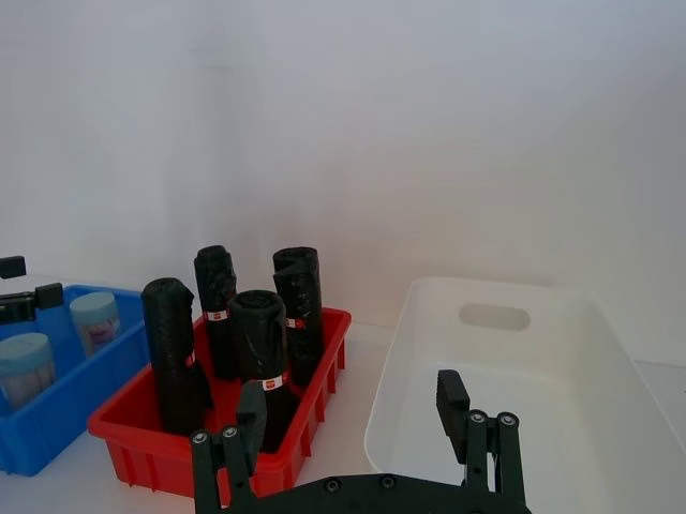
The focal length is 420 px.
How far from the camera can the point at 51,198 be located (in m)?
0.701

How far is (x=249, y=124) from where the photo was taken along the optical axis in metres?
0.560

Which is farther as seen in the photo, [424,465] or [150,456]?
[424,465]

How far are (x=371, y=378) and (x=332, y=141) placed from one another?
299 mm

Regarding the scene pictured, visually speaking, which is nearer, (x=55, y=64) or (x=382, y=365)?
(x=382, y=365)

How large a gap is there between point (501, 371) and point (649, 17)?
1.296ft

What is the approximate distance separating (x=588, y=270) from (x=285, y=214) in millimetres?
396

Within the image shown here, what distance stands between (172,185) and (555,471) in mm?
592

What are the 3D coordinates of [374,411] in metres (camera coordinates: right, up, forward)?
(0.024, -0.110, 0.299)

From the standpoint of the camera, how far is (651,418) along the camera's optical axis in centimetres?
30.0

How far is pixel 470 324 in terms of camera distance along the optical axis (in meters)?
0.501

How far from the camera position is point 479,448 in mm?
128

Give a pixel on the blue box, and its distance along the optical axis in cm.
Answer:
[76, 405], 41.4 cm

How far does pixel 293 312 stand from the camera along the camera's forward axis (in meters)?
0.445

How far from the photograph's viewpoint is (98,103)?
61.0 cm

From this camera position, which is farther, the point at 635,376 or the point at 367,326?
the point at 367,326

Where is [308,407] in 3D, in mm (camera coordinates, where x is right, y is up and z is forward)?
(-28, -129, 362)

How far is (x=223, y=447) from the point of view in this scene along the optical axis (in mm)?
134
